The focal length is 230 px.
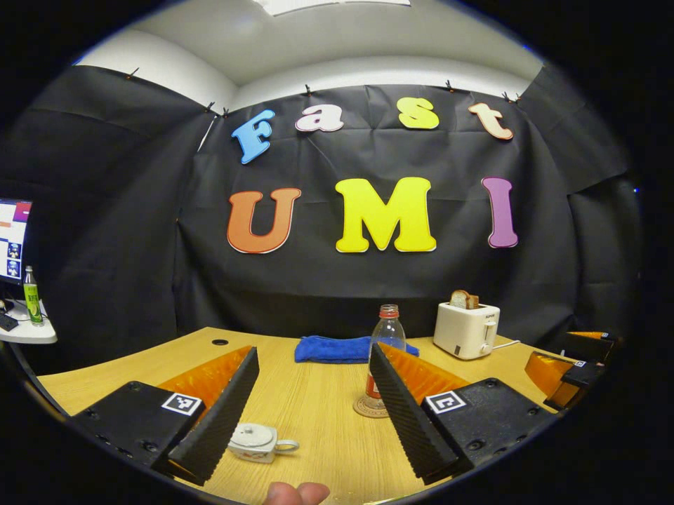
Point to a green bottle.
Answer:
(33, 304)

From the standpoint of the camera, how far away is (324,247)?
73.4 centimetres

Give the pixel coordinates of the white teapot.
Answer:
(253, 442)

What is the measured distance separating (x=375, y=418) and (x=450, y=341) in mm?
352

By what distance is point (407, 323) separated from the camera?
0.663 metres

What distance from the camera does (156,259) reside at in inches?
26.71

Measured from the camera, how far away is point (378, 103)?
80.8 centimetres

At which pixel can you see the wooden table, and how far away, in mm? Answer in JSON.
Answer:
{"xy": [320, 406], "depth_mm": 296}

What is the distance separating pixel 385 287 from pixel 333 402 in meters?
0.432

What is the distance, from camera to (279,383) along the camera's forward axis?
371mm

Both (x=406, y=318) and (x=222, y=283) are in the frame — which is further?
(x=222, y=283)

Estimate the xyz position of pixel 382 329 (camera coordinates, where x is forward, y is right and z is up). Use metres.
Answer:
(0.303, 0.068, -0.126)

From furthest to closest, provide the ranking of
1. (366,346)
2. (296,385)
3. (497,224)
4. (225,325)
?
(225,325) → (497,224) → (366,346) → (296,385)

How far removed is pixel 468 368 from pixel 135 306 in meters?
1.084

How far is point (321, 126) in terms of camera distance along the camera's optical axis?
2.762 ft

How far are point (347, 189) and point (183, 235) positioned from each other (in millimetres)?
727

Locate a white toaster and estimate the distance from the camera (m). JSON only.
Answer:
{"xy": [466, 330], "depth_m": 0.448}

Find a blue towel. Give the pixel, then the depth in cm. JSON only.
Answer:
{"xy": [330, 349], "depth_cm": 54.3}

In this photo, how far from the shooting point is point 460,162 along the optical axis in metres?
0.700

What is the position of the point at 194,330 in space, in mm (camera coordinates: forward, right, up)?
(751, -602, -382)

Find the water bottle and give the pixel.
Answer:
[386, 336]

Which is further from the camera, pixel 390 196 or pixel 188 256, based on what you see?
pixel 188 256

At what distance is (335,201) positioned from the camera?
0.763 meters
